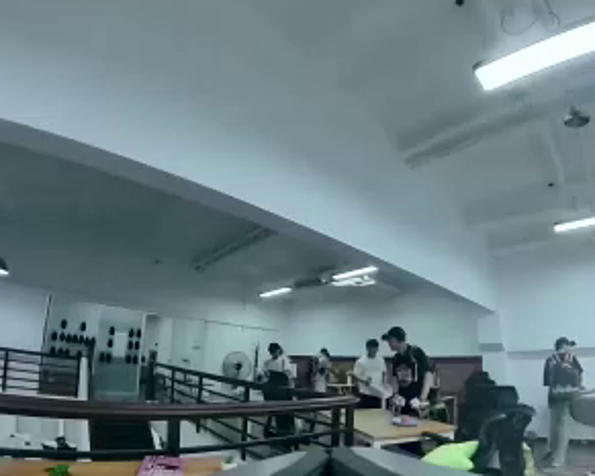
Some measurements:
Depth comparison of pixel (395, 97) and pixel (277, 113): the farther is pixel (395, 97).
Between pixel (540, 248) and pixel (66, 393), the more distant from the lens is pixel (66, 393).
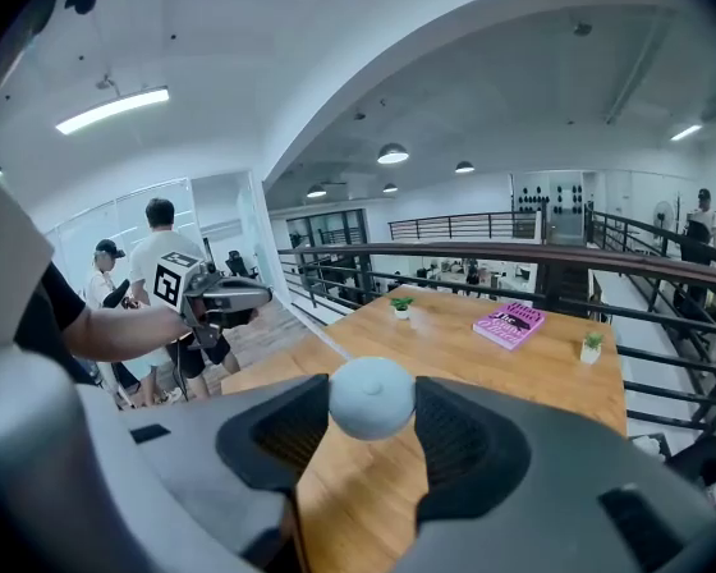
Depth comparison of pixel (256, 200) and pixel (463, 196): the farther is pixel (463, 196).
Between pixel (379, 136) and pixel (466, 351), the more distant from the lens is pixel (379, 136).
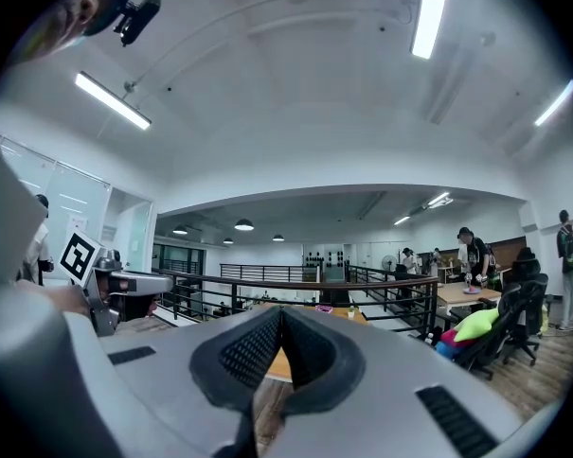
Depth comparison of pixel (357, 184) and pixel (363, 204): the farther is pixel (363, 204).
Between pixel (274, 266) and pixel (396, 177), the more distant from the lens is pixel (274, 266).
